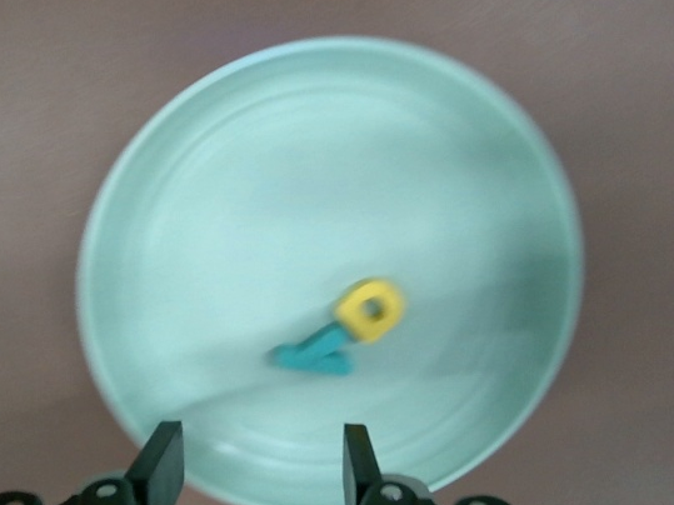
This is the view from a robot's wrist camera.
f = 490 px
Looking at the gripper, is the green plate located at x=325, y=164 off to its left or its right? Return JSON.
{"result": "right"}
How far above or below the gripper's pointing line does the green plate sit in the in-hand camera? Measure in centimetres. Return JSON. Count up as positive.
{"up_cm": 10}
